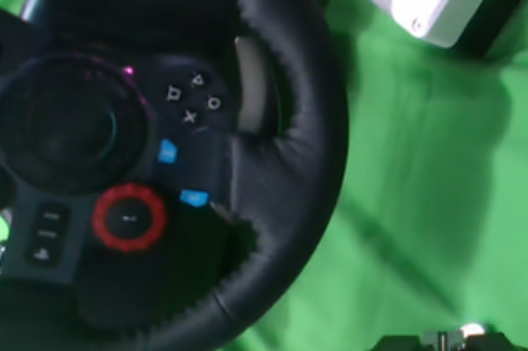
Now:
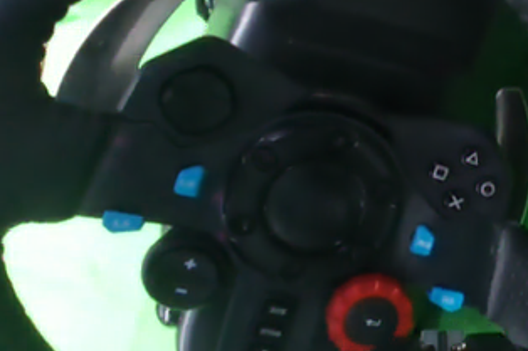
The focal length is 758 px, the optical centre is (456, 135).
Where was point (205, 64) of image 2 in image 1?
out of view
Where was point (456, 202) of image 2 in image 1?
[190, 116]
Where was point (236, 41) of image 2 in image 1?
[21, 22]
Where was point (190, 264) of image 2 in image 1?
out of view
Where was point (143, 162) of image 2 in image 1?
out of view
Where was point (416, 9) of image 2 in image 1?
out of view
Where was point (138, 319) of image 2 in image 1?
hidden
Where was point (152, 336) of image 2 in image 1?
hidden
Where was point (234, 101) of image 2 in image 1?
out of view
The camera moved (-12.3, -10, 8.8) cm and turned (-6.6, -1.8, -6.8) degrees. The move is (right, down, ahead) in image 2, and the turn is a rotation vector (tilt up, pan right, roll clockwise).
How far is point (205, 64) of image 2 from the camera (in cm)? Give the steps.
In image 1: out of view, so can't triangulate
Estimated depth ≈ 28.1 cm
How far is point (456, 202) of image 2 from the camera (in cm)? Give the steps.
In image 1: (190, 116)
Lens distortion: small
With the camera's turn undone = (190, 116) rotated by (6.6, 1.8, 6.8) degrees = (223, -1)
Parallax in x = 223 − 456 = -233 px
Pixels from centre = 223 − 456 = -233 px
Depth = (focal length × move right − pixels from centre × move ahead) / parallax = (758 × (-12.3) − (-233) × 8.8) / (-233) = (-9323.4 − (-2050.4)) / (-233) = -7273 / (-233) = 31.2 cm
